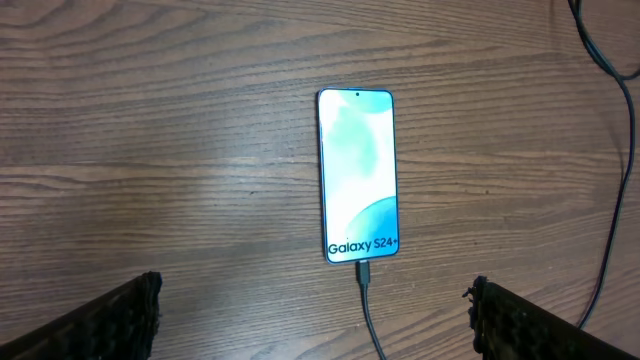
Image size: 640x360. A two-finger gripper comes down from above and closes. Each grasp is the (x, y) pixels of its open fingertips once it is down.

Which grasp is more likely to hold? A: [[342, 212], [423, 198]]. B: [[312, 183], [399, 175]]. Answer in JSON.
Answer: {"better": "B", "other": "finger_hits_object"}

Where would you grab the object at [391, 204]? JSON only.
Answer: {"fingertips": [[312, 193], [399, 187]]}

